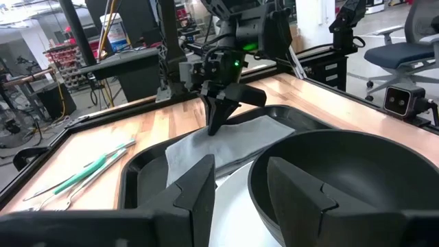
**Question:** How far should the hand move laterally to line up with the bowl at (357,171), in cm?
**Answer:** 13.7 cm right.

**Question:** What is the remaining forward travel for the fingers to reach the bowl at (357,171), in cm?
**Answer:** 11.3 cm forward.

